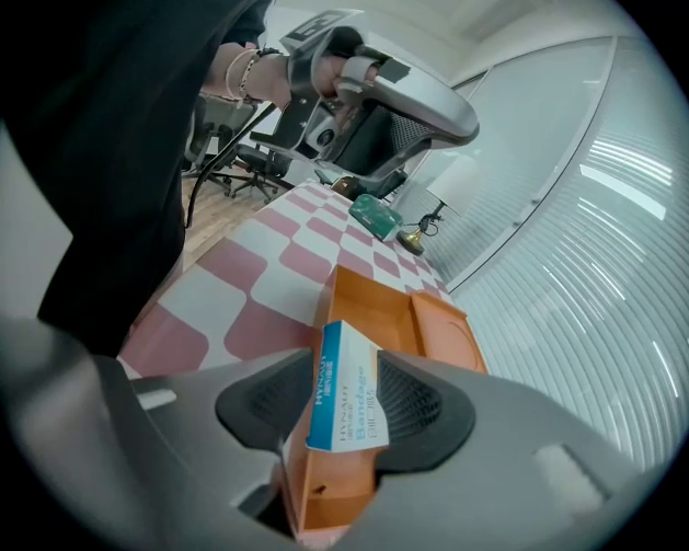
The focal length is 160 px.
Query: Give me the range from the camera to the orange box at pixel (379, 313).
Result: 9.9 inches
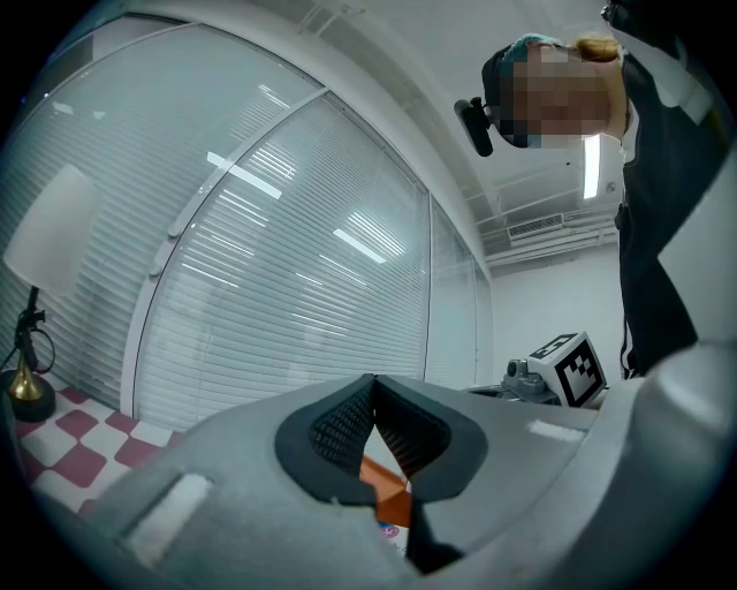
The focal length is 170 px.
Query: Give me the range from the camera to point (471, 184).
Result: 85.9 inches
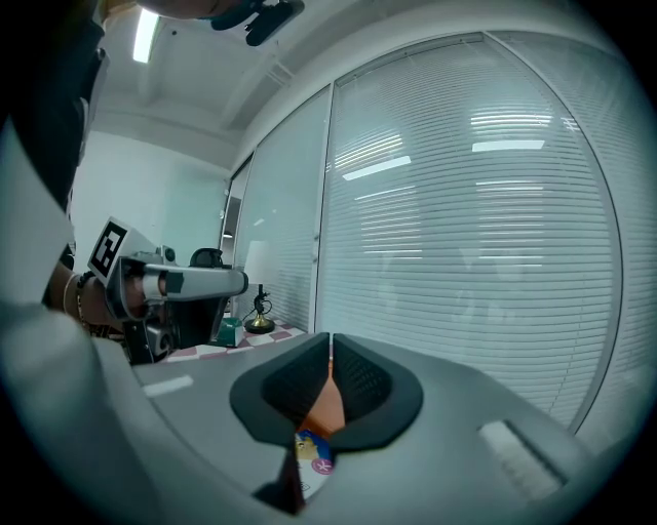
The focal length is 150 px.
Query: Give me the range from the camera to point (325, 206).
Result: 26.0 inches
